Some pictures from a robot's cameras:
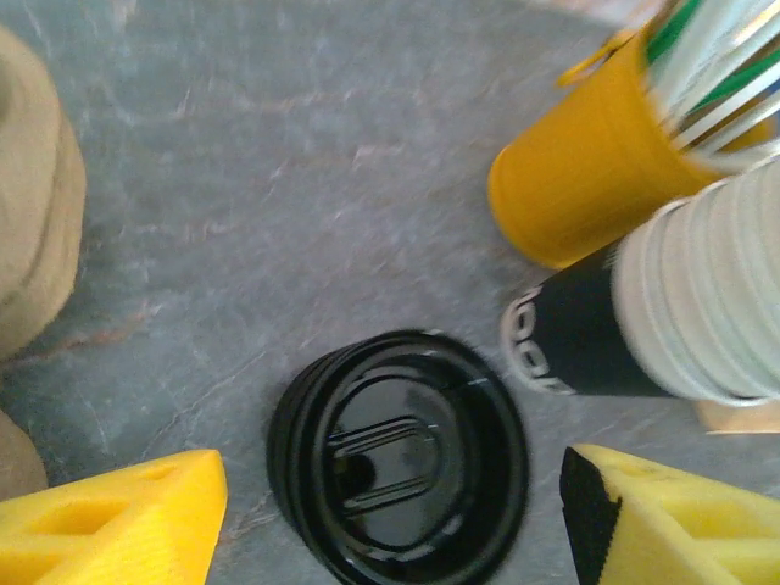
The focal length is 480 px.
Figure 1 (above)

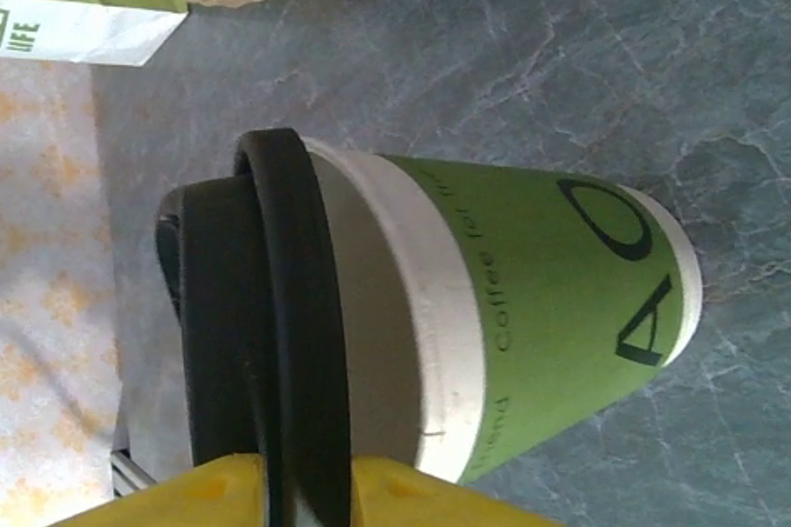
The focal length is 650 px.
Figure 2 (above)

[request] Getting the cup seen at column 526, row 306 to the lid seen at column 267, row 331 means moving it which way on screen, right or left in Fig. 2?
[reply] left
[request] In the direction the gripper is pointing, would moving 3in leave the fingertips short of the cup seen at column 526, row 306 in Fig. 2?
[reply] nope
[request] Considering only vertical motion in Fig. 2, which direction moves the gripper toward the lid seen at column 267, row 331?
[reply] up
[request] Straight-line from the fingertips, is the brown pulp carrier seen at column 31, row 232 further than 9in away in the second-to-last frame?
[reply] nope
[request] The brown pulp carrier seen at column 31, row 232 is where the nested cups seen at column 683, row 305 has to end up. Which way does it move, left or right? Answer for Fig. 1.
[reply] left
